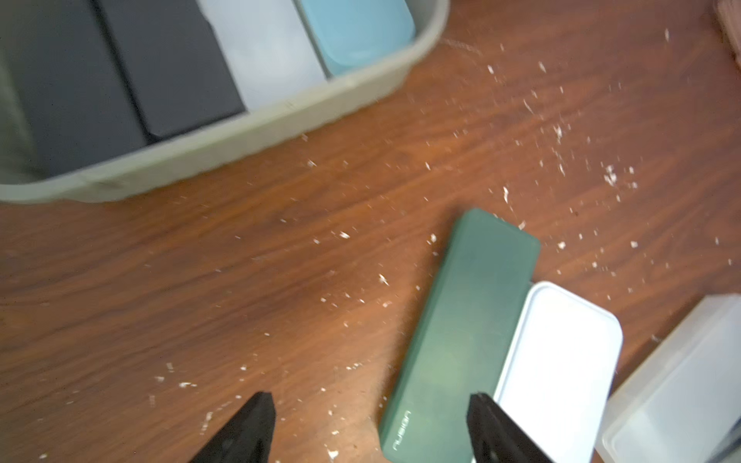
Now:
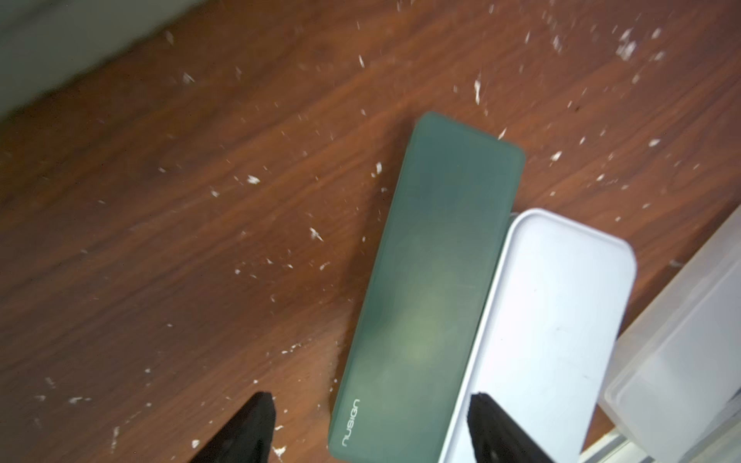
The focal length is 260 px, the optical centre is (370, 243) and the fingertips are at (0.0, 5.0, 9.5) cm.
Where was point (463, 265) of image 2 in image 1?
[492, 318]
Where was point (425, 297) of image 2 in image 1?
[463, 338]
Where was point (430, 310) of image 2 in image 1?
[467, 348]
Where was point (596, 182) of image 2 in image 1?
[592, 267]
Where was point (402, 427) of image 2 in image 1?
[440, 441]
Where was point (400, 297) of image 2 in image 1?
[444, 336]
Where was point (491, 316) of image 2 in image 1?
[513, 359]
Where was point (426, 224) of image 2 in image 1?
[469, 283]
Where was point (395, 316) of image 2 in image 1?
[439, 350]
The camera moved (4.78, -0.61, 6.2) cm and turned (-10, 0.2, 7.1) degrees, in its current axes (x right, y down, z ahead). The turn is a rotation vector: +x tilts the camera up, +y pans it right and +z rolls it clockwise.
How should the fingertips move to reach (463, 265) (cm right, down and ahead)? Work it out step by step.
Same point in image 1: (492, 318)
Lens distortion: small
Without the rotation = (492, 318) rotated by (10, -0.2, -7.1) degrees = (493, 256)
Shift in x = 493 - 463 = 30 px
Pixels from centre = 493 - 370 = 123 px
Depth = (focal length × move right - pixels from centre × move ahead) / shift = (260 × 4.78 - 123 × 6.2) / 30 = (1242.8 - 762.6) / 30 = 480.2 / 30 = 16.0 cm
Right of the camera = (x - centre x) × depth / focal length = (463 - 370) × 16.0 / 260 = 5.7 cm
Down from the camera = (y - centre y) × depth / focal length = (265 - 243) × 16.0 / 260 = 1.4 cm
Offset = (right, down, depth) - fingertips = (5.7, 1.4, 16.0) - (0.0, 5.0, 9.5) = (5.7, -3.6, 6.5) cm
If I closed now, would that point be between the fingertips? no
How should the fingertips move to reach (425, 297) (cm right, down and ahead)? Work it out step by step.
Same point in image 1: (463, 338)
Lens distortion: small
Without the rotation = (463, 338) rotated by (10, -0.2, -7.1) degrees = (466, 278)
Shift in x = 466 - 425 = 41 px
Pixels from centre = 466 - 370 = 96 px
Depth = (focal length × move right - pixels from centre × move ahead) / shift = (260 × 4.78 - 96 × 6.2) / 41 = (1242.8 - 595.2) / 41 = 647.6 / 41 = 15.8 cm
Right of the camera ≈ 3.3 cm
Down from the camera ≈ 3.1 cm
Offset = (right, down, depth) - fingertips = (3.3, 3.1, 15.8) - (0.0, 5.0, 9.5) = (3.3, -1.9, 6.3) cm
If I closed now, would that point be between the fingertips? no
